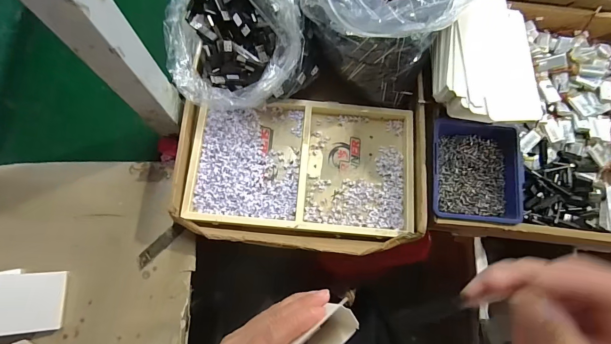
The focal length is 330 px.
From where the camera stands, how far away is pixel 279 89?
0.46 m

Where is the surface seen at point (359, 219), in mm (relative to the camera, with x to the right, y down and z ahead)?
(79, 70, 475)

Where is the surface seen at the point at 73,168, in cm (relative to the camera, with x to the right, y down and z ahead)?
(-35.2, -0.5, 49.4)

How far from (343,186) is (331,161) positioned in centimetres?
4.3

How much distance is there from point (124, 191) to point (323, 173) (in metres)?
0.30

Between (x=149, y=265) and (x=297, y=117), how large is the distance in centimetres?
30.6

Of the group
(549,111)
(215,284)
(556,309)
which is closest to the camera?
(556,309)

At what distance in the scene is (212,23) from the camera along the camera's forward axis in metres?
0.49

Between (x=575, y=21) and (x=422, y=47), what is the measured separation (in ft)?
1.05

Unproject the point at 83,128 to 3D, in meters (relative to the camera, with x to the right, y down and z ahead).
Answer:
(-0.361, -0.071, 0.530)

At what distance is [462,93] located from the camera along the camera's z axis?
409 millimetres

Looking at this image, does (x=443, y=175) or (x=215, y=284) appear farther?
(x=215, y=284)

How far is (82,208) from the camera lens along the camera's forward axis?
0.48m

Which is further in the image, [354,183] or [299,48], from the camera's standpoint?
[354,183]

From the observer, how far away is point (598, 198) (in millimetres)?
478

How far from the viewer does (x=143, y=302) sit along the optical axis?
45.0cm

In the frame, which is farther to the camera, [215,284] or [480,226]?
[215,284]

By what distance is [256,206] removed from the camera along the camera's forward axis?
18.34 inches

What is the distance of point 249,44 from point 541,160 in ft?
1.56

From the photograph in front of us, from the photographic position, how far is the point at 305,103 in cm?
50.2

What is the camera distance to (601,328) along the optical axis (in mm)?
162

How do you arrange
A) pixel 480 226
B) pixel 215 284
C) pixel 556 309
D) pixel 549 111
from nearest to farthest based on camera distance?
pixel 556 309, pixel 480 226, pixel 549 111, pixel 215 284

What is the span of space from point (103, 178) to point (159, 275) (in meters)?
0.17
